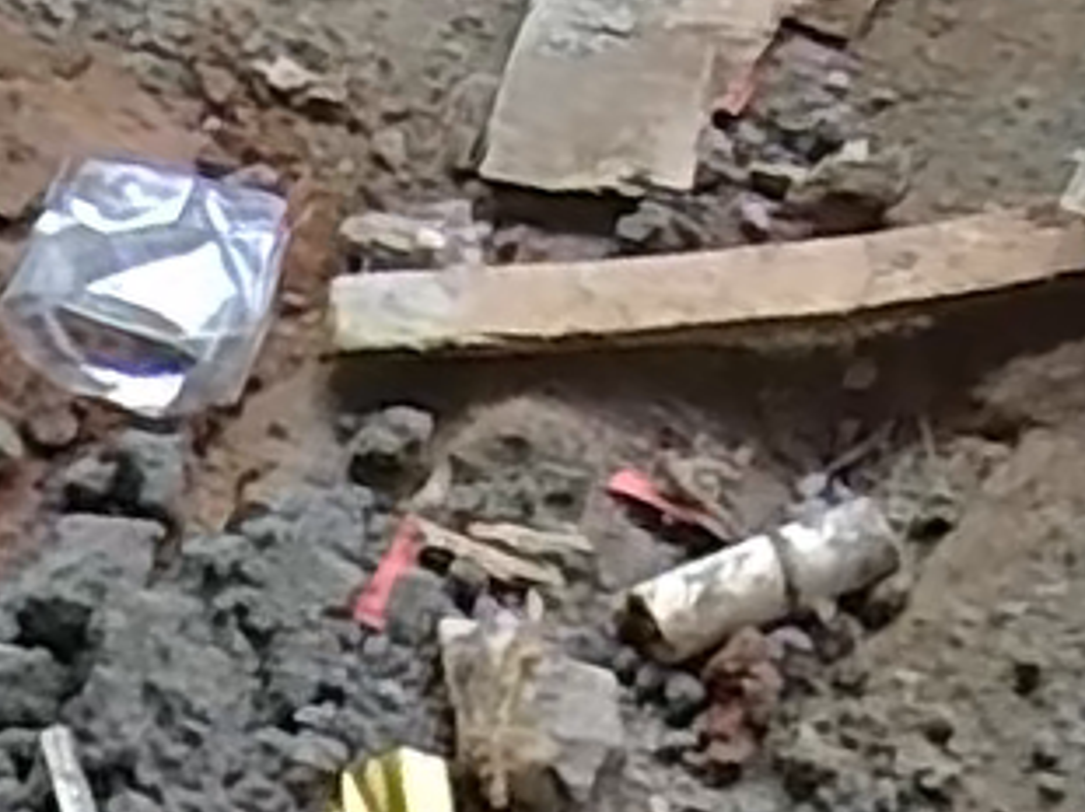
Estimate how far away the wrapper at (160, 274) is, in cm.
54.1
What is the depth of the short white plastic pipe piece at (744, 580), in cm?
48.9
